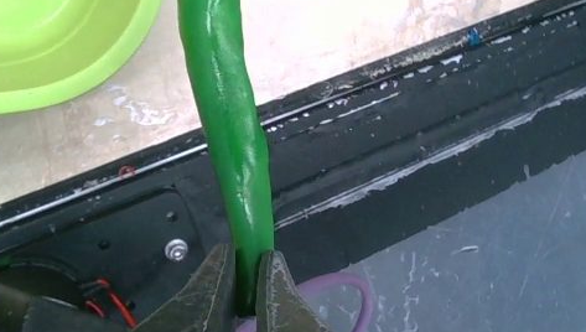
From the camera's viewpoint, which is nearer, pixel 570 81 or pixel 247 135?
pixel 247 135

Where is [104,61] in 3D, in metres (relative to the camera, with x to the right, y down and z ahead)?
(-0.074, -0.041, 0.208)

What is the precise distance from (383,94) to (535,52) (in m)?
0.135

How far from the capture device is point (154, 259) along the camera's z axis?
309 millimetres

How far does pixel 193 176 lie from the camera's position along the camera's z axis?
12.27 inches

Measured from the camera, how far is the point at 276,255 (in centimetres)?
13.1

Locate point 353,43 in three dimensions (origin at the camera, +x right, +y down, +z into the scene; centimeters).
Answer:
(3.8, -7.8, 34.2)

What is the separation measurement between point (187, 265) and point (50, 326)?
0.448 ft

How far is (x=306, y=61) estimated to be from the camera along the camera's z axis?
33.1 cm

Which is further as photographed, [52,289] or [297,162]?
[297,162]

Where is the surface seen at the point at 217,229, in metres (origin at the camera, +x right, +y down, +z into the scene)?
(-0.046, 0.039, 0.322)

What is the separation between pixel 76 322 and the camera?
0.192 meters

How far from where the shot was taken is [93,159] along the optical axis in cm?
29.1

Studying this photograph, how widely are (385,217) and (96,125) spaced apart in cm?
19.8

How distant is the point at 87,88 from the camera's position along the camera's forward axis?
208 mm

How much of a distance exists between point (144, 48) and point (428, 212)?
0.730 ft

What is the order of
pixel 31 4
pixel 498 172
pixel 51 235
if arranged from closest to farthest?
pixel 31 4 < pixel 51 235 < pixel 498 172

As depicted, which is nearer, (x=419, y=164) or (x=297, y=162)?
(x=297, y=162)

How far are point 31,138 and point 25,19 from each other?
60mm

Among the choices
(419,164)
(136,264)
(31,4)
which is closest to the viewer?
(31,4)

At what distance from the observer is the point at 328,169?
347 mm

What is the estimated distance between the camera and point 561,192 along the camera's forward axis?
1.431 feet

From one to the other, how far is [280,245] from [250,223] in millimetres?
191
